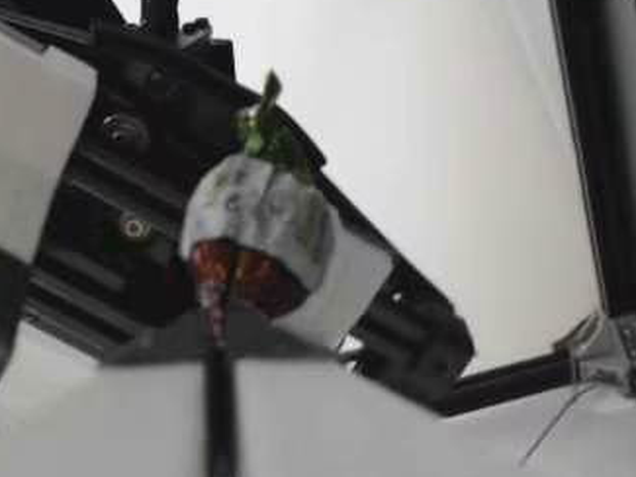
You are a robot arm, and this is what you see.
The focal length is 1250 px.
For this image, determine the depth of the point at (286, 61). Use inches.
~34.7 inches
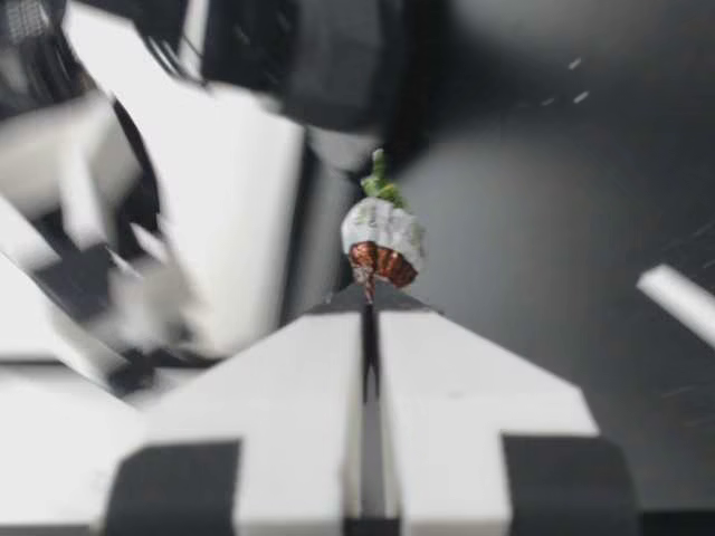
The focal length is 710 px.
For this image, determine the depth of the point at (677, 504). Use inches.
~12.7 inches
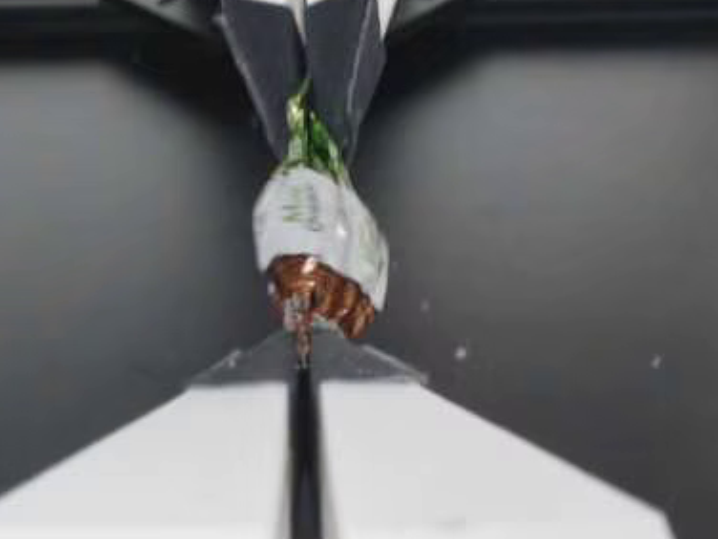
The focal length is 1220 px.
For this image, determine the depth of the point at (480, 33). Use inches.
~23.9 inches
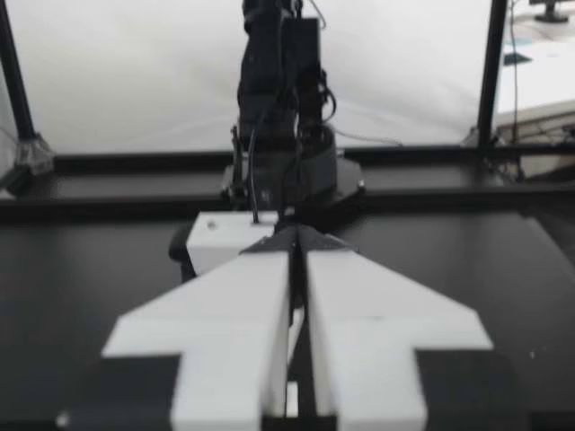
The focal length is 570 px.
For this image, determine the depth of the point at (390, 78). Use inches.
~36.7 inches
